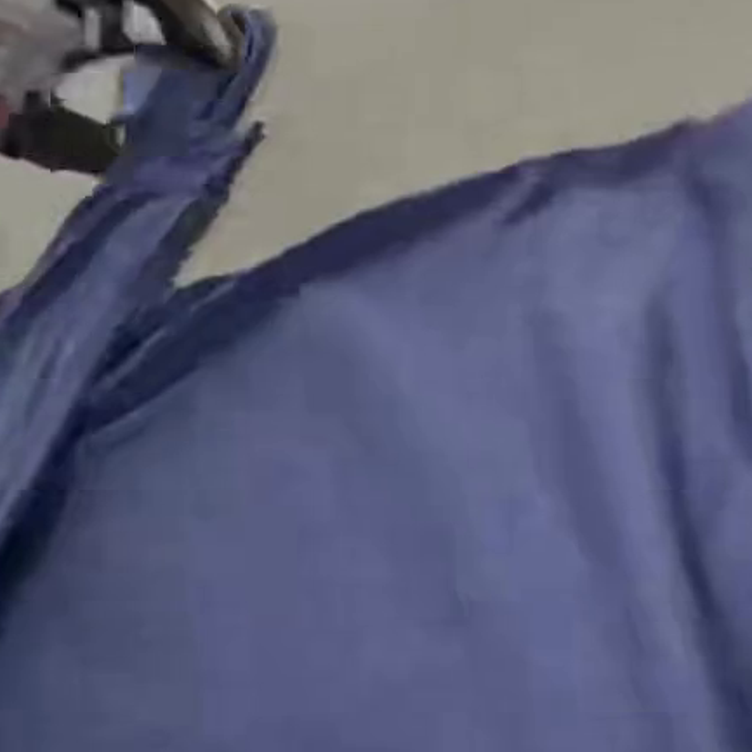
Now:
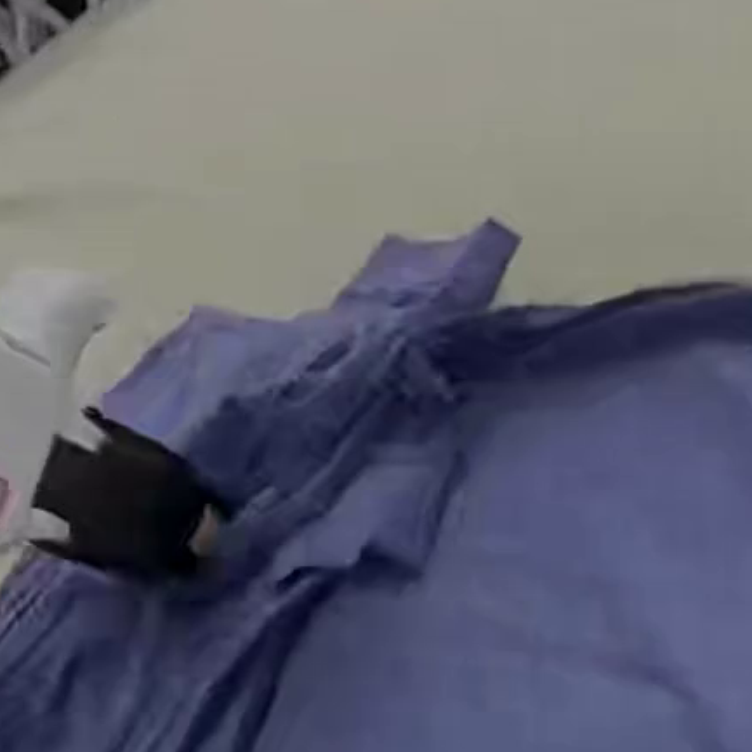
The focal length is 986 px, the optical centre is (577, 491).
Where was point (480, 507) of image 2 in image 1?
[83, 565]
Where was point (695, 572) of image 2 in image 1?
[283, 587]
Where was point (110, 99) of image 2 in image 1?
out of view
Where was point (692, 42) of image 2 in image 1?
out of view
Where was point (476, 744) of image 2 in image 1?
out of view
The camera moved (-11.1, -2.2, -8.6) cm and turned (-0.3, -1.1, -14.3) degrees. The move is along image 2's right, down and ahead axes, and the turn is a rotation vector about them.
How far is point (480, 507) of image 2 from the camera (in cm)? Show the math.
Match in image 1: (83, 565)
Lens distortion: too large to triangulate
Depth by eye: about 36.9 cm
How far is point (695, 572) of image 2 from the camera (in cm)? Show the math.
Match in image 1: (283, 587)
Lens distortion: too large to triangulate
Depth by eye: about 32.5 cm
